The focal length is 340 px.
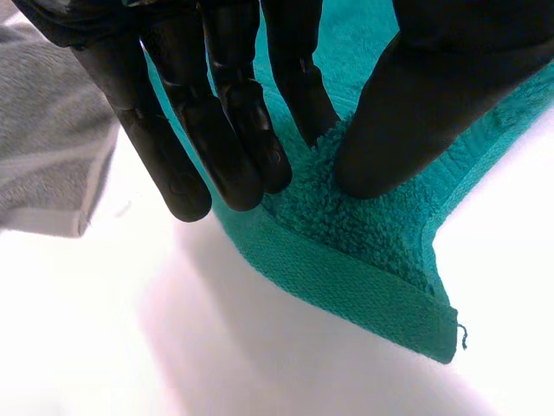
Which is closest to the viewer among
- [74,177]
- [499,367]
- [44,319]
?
[499,367]

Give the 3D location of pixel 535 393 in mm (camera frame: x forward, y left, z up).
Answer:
(172, -131, -93)

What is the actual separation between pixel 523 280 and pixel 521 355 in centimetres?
4.1

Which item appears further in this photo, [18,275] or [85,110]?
[85,110]

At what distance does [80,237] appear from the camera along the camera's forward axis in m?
0.250

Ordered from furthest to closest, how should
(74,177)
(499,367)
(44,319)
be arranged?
1. (74,177)
2. (44,319)
3. (499,367)

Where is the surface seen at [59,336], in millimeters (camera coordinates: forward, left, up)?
(222, 144, -83)

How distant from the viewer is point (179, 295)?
219 millimetres

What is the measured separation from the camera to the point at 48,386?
0.211m

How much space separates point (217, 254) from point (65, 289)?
0.363 feet

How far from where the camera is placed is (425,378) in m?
0.182

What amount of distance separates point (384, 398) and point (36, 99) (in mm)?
341

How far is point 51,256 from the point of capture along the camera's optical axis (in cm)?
24.8

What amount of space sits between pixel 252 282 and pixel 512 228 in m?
0.162

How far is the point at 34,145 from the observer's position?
0.299 meters

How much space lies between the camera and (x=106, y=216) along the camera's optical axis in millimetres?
253

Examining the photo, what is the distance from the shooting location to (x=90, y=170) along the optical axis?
0.273m

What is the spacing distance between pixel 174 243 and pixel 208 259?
1.11 inches

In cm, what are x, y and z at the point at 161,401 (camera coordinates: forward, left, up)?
(19.7, 6.8, -11.2)

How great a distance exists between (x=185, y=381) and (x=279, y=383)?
2.20 inches

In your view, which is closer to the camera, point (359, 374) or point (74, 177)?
point (359, 374)

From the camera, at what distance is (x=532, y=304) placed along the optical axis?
18.7 centimetres

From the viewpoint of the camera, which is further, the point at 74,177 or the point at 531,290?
the point at 74,177
